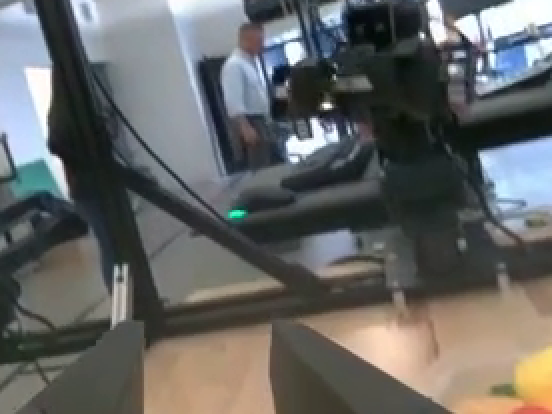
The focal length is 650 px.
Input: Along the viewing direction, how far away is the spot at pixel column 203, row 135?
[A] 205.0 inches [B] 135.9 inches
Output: [A]
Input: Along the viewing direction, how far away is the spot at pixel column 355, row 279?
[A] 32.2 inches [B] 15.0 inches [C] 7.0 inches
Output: [A]
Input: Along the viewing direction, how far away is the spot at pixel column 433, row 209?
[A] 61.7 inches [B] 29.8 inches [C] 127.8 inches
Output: [B]
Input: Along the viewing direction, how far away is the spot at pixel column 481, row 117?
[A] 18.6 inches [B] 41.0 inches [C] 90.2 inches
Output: [B]
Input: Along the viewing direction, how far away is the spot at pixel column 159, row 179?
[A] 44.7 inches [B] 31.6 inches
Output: [B]
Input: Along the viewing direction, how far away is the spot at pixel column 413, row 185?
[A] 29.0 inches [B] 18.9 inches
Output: [A]
